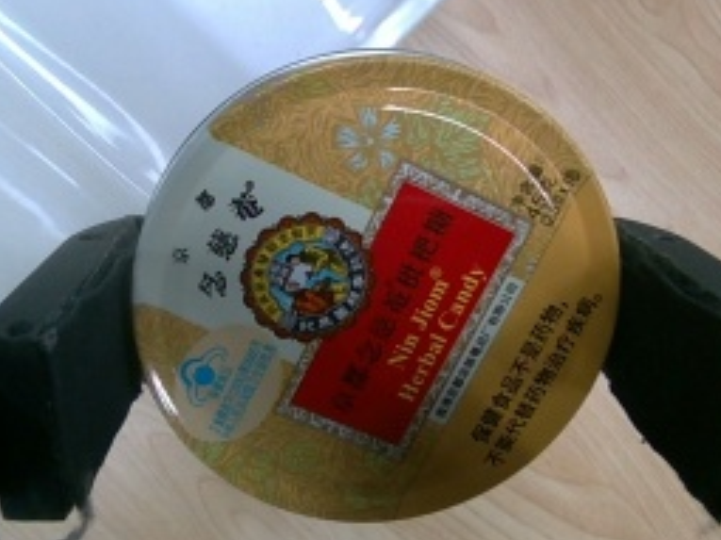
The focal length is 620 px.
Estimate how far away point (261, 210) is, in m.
0.071
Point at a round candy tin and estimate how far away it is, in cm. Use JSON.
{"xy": [374, 289], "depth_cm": 7.4}
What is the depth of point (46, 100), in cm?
24.0
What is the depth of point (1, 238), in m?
0.246
